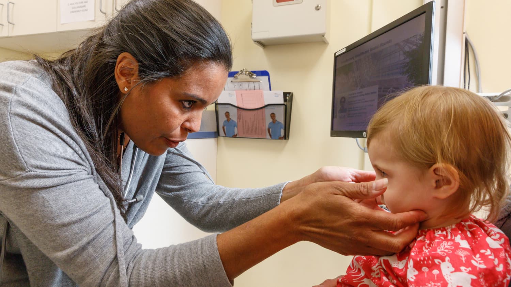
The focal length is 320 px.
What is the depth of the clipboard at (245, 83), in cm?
165.0
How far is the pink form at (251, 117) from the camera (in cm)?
168.6
